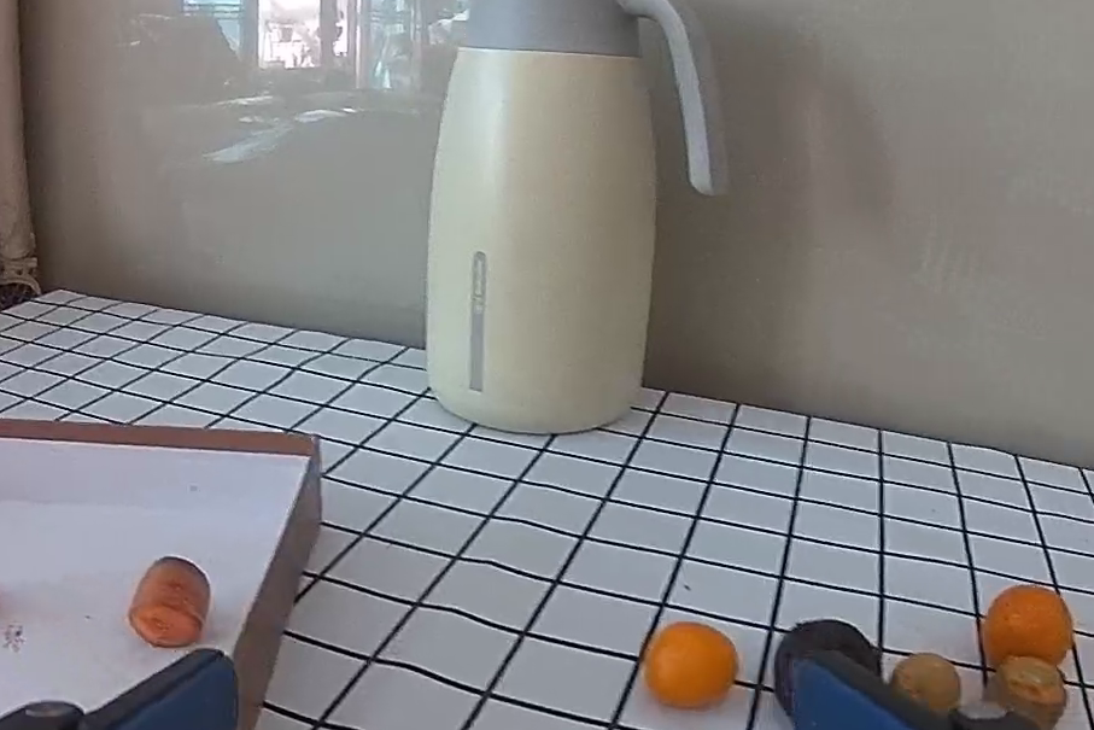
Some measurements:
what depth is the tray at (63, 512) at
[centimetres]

40.6cm.

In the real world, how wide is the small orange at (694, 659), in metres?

0.033m.

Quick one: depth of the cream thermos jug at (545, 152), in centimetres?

45.8cm.

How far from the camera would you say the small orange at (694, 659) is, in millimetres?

307mm.

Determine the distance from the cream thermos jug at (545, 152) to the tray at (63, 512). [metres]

0.309m.

